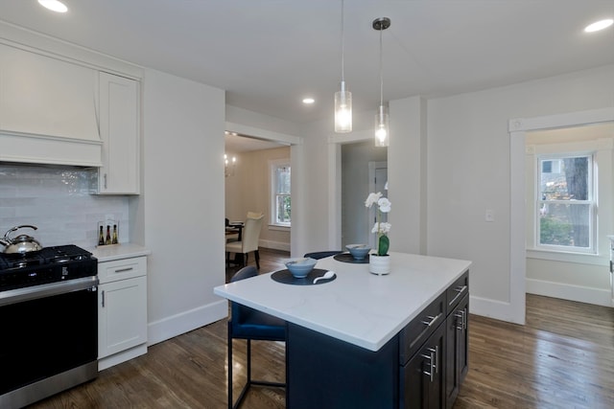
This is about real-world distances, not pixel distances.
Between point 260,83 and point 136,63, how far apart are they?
3.71 ft

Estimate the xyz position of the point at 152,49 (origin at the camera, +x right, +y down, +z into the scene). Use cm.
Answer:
(-125, -125, 247)

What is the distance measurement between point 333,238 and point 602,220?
3.37 metres

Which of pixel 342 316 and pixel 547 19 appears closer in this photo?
pixel 342 316

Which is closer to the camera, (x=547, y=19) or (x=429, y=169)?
(x=547, y=19)

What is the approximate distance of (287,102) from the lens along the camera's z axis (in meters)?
3.78

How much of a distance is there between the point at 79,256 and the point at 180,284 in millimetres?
1024

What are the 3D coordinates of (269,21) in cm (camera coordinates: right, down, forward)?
(-26, -124, 208)

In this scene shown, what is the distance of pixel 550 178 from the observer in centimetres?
424

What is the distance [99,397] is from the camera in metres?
2.10

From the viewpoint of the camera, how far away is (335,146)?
452 cm

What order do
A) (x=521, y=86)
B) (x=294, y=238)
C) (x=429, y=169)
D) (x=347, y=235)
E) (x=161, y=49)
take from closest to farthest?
(x=161, y=49)
(x=521, y=86)
(x=429, y=169)
(x=294, y=238)
(x=347, y=235)

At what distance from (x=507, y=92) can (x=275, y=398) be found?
3.69m

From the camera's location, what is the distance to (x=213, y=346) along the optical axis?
2.80 meters

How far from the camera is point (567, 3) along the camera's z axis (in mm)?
1879

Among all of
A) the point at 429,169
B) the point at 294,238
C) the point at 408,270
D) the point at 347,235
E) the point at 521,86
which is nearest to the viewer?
the point at 408,270

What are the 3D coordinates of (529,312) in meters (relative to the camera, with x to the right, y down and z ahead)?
(2.58, 1.26, 3.56)

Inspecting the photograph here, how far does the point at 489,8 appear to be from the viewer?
6.33 ft

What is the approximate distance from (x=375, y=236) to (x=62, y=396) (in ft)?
15.7

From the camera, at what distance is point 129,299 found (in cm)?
254

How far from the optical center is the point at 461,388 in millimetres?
2170

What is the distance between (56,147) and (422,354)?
2.81 meters

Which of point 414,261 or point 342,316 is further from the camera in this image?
point 414,261
